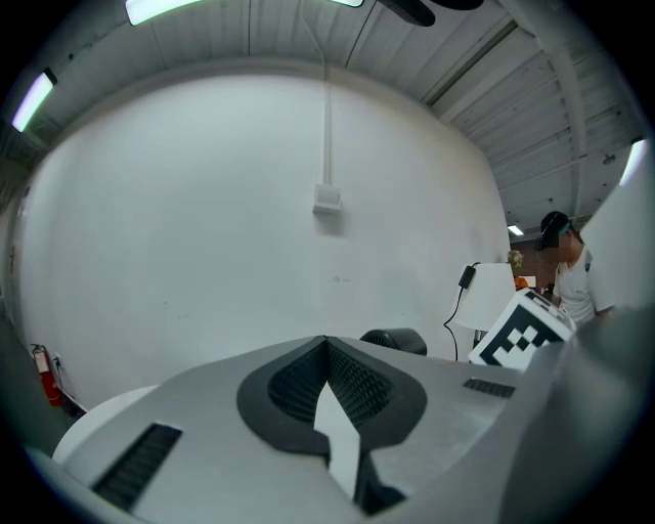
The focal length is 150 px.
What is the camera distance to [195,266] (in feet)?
1.242

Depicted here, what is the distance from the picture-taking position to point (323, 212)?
0.483 m

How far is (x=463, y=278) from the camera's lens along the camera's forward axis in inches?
12.64

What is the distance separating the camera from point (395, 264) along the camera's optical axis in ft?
1.794

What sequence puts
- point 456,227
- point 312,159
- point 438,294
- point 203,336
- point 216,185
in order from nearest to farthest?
1. point 203,336
2. point 216,185
3. point 312,159
4. point 438,294
5. point 456,227

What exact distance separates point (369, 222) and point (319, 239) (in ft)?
0.645

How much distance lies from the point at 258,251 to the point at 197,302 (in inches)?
9.73

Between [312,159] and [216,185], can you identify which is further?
[312,159]

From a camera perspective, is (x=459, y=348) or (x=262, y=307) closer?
(x=262, y=307)

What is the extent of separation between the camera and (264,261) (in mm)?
434

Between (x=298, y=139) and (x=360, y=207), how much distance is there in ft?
1.150

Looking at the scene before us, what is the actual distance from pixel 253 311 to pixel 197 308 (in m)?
0.179

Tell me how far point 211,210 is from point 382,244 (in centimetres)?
58.1

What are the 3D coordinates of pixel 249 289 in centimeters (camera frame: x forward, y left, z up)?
(41.7, 22.8, -7.9)

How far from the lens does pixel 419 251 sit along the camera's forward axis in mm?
584

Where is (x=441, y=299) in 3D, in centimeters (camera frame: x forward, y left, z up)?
(60.4, -52.0, -17.1)

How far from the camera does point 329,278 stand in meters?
0.479

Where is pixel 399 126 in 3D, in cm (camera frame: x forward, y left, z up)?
(64.6, -39.7, 75.3)

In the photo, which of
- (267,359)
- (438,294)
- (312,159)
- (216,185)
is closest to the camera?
(267,359)

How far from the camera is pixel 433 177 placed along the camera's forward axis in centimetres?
66.4

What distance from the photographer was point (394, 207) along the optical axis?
56.7 centimetres

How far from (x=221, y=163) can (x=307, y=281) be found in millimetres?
499
